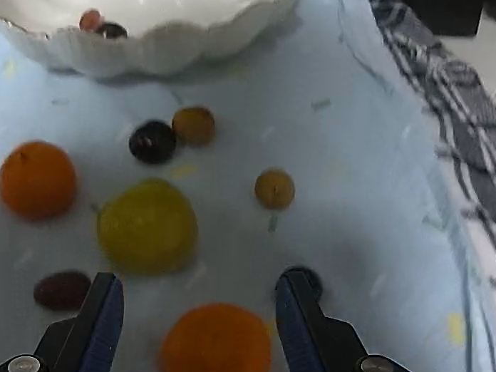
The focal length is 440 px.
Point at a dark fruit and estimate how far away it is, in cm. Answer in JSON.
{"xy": [155, 142], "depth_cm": 25.7}
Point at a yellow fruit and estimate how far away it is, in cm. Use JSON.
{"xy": [147, 229], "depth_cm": 19.2}
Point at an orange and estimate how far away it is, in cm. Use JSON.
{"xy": [214, 358], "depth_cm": 15.4}
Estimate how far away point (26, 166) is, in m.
0.224
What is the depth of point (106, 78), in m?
0.329
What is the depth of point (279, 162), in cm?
25.9
